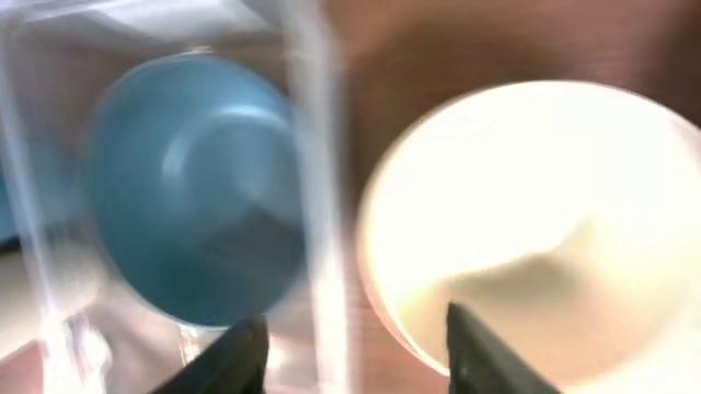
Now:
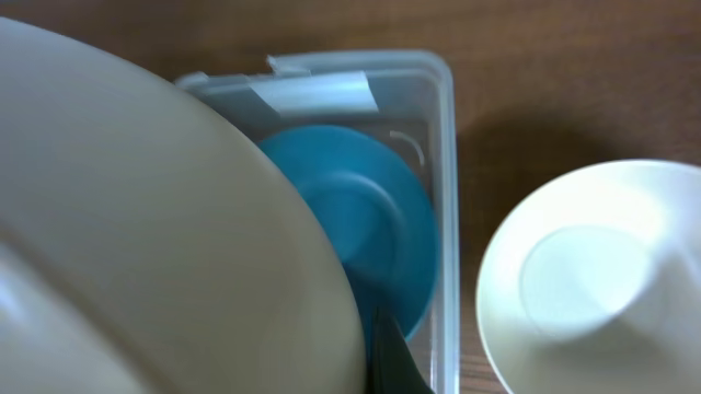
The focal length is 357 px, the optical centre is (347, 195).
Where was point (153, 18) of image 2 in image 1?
out of view
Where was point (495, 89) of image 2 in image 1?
out of view
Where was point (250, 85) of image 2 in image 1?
[88, 2]
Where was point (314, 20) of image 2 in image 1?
out of view
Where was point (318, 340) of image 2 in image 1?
moved
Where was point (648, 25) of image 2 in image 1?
out of view
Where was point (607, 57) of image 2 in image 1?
out of view
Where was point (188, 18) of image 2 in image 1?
out of view
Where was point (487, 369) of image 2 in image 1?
hidden
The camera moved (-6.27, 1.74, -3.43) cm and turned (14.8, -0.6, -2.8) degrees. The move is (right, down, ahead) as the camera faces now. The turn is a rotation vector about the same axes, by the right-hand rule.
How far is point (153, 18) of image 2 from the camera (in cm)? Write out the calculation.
Same point in image 1: out of view, so can't triangulate
Estimated depth: about 38.1 cm
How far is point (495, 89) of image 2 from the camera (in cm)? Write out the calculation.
Same point in image 1: out of view, so can't triangulate
Estimated depth: about 28.5 cm
